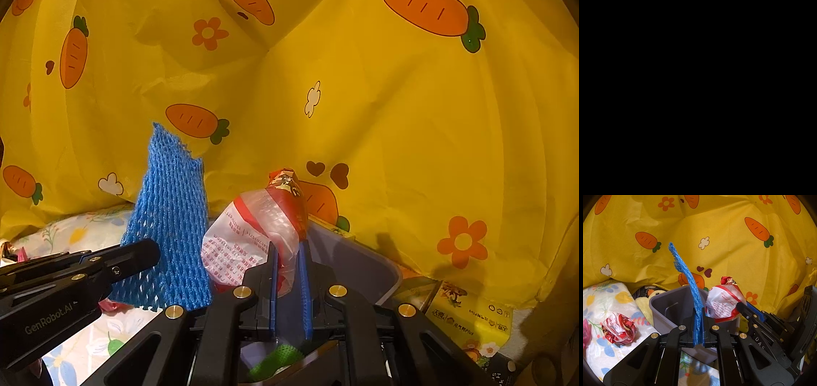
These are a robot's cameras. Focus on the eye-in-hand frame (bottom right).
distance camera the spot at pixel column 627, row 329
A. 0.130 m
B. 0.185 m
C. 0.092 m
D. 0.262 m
A.
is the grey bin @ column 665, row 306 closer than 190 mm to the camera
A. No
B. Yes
A.
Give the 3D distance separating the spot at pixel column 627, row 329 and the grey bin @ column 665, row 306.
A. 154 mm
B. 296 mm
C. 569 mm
A.
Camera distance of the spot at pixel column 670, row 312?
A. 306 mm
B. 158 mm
A.
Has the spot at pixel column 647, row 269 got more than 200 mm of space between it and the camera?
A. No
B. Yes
B.
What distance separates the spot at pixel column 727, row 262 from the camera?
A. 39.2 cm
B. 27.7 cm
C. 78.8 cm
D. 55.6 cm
A.
